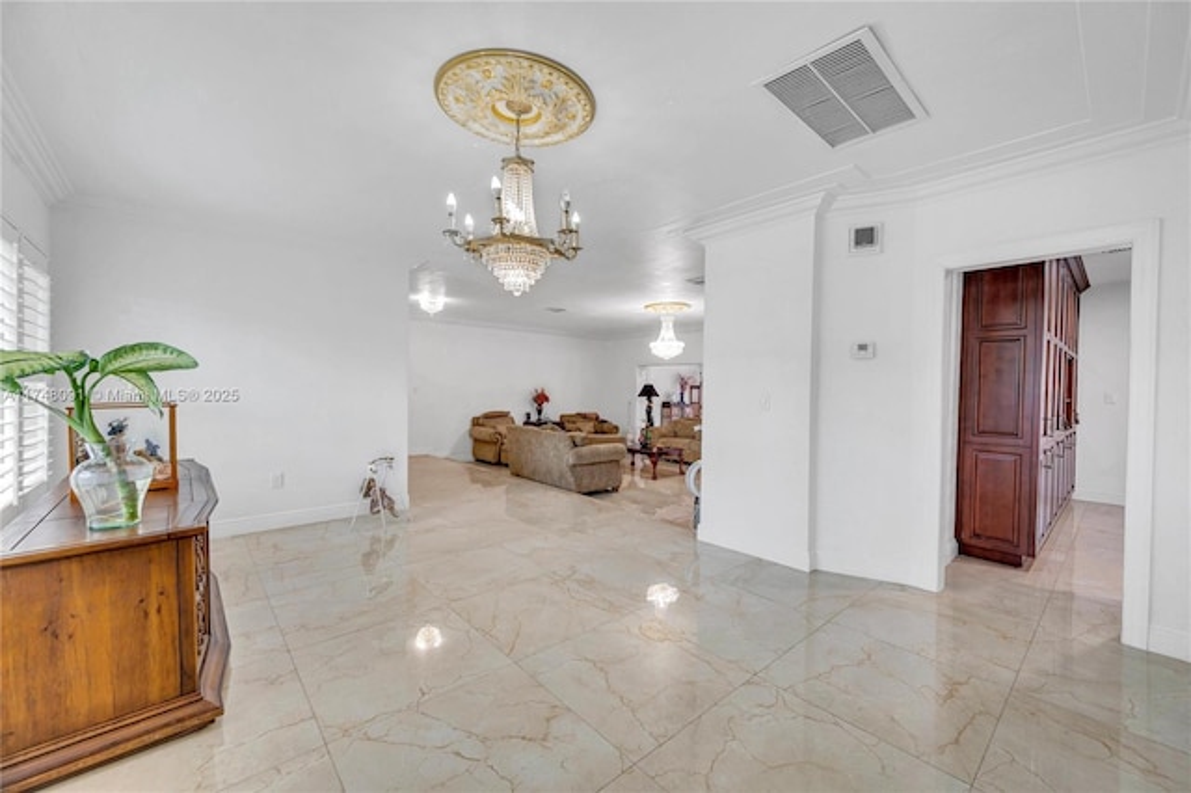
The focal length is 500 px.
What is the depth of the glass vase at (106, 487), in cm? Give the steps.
Endpoints: (97, 444), (97, 531)
Physical size ≈ 30.9 cm
Size in the image = 531 − 444 = 87 px
Depth = focal length × physical size ÷ size in the image = 500 × 30.9 ÷ 87 = 177.6 cm
